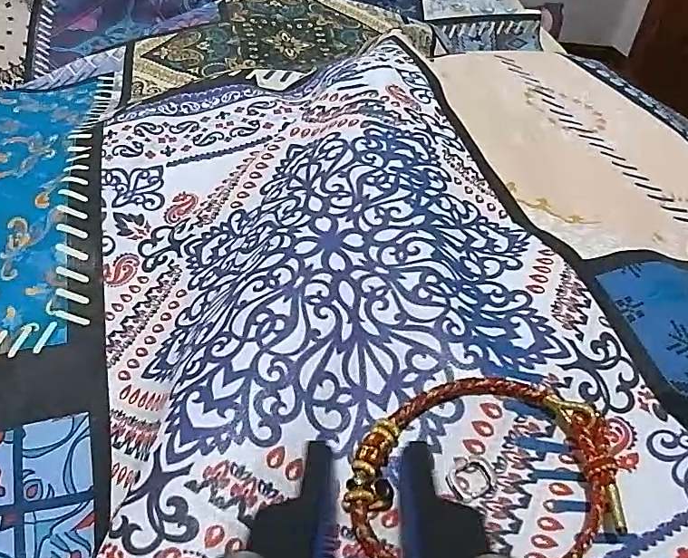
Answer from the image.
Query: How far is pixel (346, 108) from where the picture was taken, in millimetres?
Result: Roughly 220 mm.
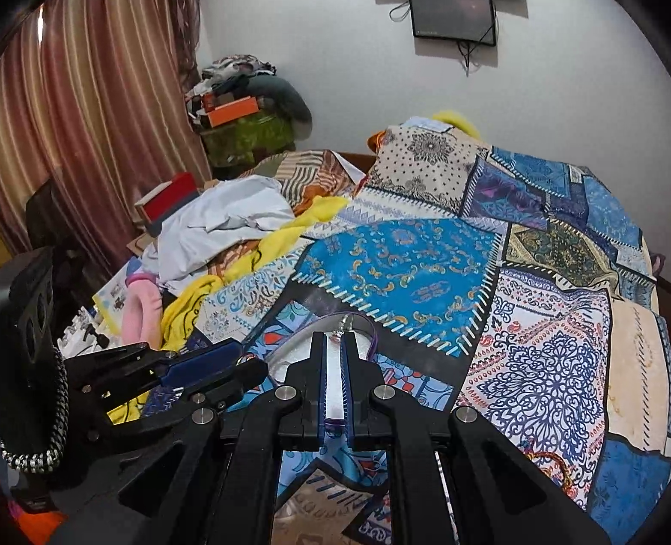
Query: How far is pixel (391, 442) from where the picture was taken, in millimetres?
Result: Roughly 65 mm.
